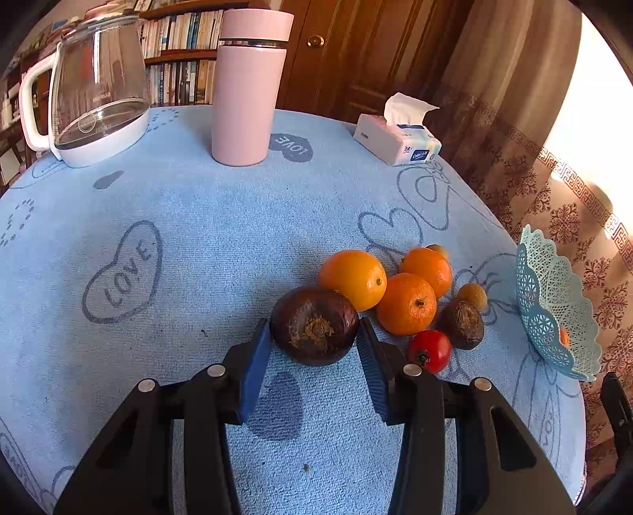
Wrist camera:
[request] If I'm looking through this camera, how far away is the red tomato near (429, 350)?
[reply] 4.9 in.
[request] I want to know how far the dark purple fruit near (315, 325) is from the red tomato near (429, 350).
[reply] 2.8 in.
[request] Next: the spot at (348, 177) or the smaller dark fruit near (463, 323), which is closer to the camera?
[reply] The smaller dark fruit near (463, 323).
